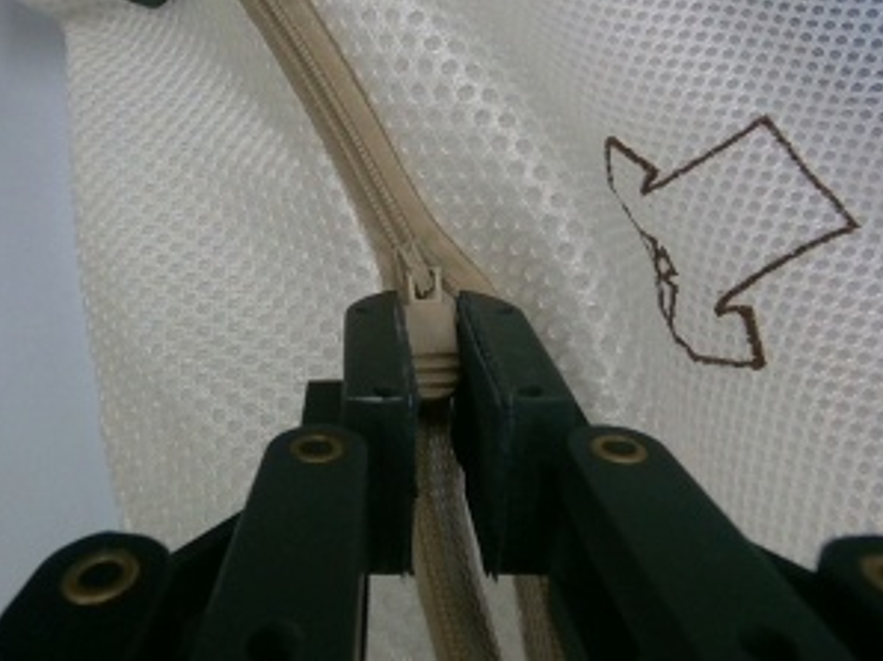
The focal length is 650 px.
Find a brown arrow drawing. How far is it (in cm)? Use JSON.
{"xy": [727, 217], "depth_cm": 15.4}
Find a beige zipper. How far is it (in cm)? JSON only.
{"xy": [428, 268], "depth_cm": 9.8}
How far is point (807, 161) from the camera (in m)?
0.155
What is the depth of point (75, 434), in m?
0.158
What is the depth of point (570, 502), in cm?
6.6
